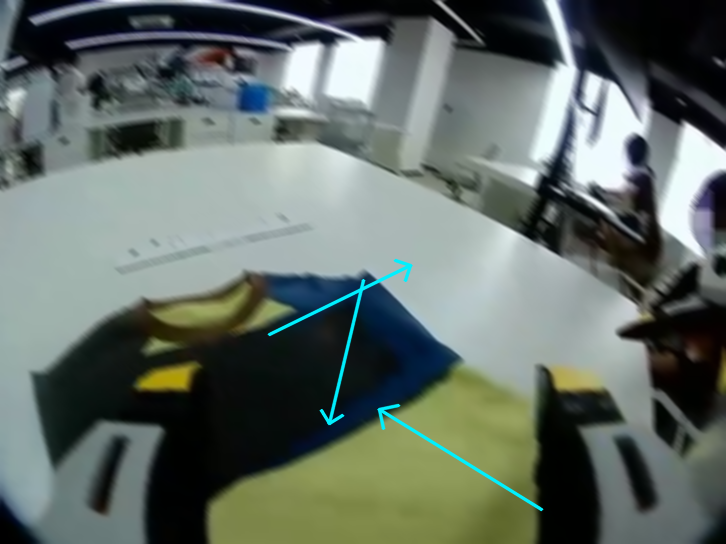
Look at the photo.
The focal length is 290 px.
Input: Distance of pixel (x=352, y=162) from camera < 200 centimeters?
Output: yes
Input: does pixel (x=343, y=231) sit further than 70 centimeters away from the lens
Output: no
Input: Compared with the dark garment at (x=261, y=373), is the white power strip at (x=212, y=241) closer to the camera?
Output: no
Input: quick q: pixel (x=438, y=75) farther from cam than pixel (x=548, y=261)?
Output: yes
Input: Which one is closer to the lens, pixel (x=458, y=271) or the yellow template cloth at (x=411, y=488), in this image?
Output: The nearer one is the yellow template cloth at (x=411, y=488).
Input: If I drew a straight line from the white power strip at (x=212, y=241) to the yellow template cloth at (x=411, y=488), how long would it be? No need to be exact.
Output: About 34 centimeters apart.
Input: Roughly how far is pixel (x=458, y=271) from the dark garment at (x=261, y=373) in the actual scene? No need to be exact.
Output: Just about 31 centimeters.
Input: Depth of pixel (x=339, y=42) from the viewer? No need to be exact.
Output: I'd estimate 480 centimeters.
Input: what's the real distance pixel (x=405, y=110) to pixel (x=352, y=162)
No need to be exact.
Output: Around 351 centimeters, point to point.
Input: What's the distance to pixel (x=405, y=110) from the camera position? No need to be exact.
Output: Approximately 367 centimeters.
